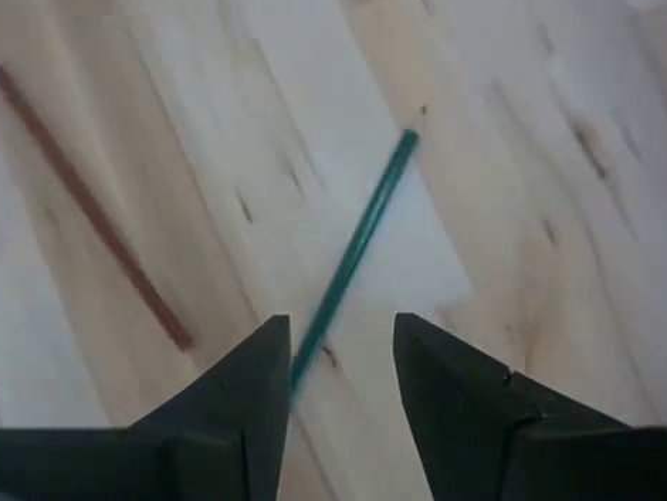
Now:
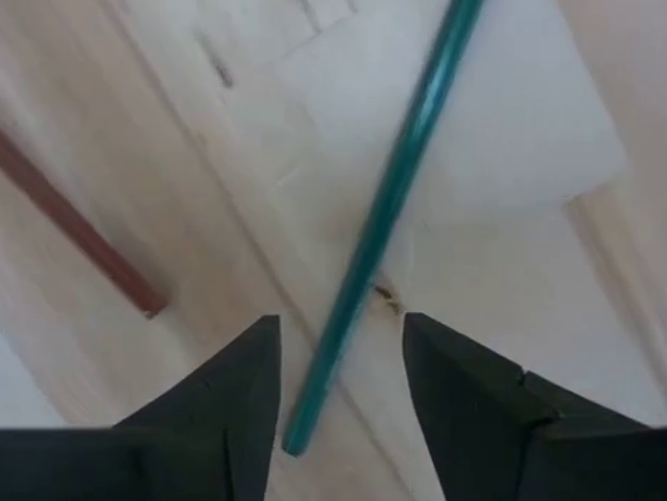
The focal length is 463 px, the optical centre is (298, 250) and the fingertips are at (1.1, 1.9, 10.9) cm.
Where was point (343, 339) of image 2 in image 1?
[301, 378]
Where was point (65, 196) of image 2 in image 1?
[142, 269]
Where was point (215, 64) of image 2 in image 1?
[243, 207]
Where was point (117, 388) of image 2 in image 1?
[152, 401]
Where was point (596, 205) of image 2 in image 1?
[454, 311]
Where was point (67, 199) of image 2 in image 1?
[143, 272]
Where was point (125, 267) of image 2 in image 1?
[169, 313]
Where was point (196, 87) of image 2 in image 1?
[231, 219]
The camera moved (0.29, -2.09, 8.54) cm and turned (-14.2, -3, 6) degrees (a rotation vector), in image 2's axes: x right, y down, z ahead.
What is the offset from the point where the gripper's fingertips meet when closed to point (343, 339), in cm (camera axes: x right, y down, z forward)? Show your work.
Same point in image 1: (301, 378)
Lens distortion: small
With the camera's turn undone = (301, 378) rotated by (14.2, 3, -6) degrees = (332, 258)
Disparity in y = 258 - 339 = -81 px
Pixels from centre = 258 - 250 = 8 px
Depth = (focal length * move down - pixels from centre * move ahead) / disparity = (463 * (-2.09) - 8 * 8.54) / (-81) = (-967.67 - 68.32) / (-81) = -1035.99 / (-81) = 12.8 cm
Right of the camera = (x - centre x) * depth / focal length = (343 - 298) * 12.8 / 463 = 1.2 cm
Down from the camera = (y - centre y) * depth / focal length = (339 - 250) * 12.8 / 463 = 2.5 cm
Offset = (right, down, depth) - fingertips = (1.2, 2.5, 12.8) - (1.1, 1.9, 10.9) = (0.1, 0.6, 1.9) cm
Is that point where the fingertips would close? no
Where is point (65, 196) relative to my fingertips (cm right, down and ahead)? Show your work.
Same point in image 1: (142, 269)
Lens distortion: small
With the camera's turn undone = (142, 269) rotated by (14.2, 3, -6) degrees = (163, 169)
Disparity in x = 163 - 65 = 98 px
Pixels from centre = 163 - 298 = -135 px
Depth = (focal length * move right - pixels from centre * move ahead) / disparity = (463 * 0.29 - (-135) * 8.54) / 98 = (134.27 - (-1152.9)) / 98 = 1287.17 / 98 = 13.1 cm
Right of the camera = (x - centre x) * depth / focal length = (65 - 298) * 13.1 / 463 = -6.6 cm
Down from the camera = (y - centre y) * depth / focal length = (196 - 250) * 13.1 / 463 = -1.5 cm
Offset = (right, down, depth) - fingertips = (-6.6, -1.5, 13.1) - (1.1, 1.9, 10.9) = (-7.7, -3.4, 2.2) cm
Is that point where the fingertips would close? no
